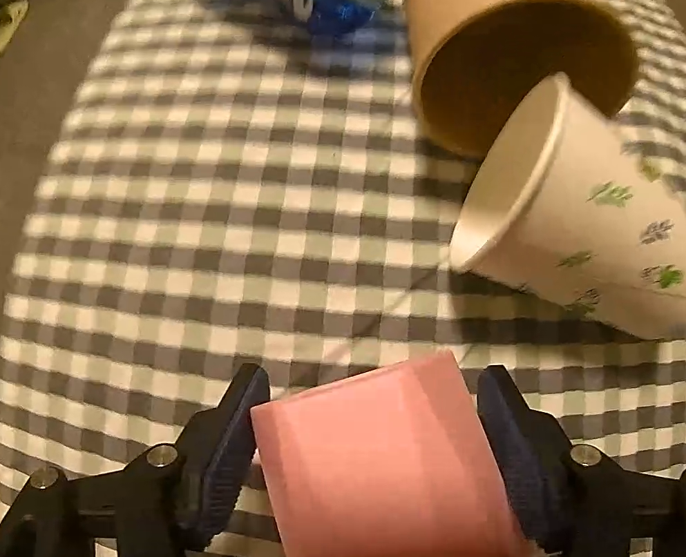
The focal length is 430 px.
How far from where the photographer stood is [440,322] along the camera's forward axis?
0.482ft

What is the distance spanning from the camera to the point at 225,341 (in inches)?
5.64

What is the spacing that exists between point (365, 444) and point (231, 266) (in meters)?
0.09

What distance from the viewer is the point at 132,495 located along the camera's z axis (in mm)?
65

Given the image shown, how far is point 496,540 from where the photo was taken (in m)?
0.07

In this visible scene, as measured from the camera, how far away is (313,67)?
17.7 centimetres

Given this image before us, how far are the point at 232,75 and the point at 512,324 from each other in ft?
0.53

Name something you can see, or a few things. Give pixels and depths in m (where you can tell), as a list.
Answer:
- brown paper cup (506, 27)
- pink cup (395, 511): 0.081 m
- checkered table (222, 235): 0.154 m

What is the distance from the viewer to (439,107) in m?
0.15

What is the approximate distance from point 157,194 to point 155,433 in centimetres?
9.2

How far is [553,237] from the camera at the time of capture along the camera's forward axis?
0.327ft

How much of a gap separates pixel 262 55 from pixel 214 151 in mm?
57

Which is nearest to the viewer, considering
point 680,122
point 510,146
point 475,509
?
point 475,509

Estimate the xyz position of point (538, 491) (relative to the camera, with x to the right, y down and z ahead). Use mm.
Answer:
(37, 42, 68)

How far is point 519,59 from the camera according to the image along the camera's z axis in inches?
5.99

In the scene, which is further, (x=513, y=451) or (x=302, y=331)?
(x=302, y=331)

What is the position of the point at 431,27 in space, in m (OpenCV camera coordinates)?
(0.027, -0.079, 0.115)

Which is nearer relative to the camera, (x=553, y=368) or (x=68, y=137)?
(x=553, y=368)
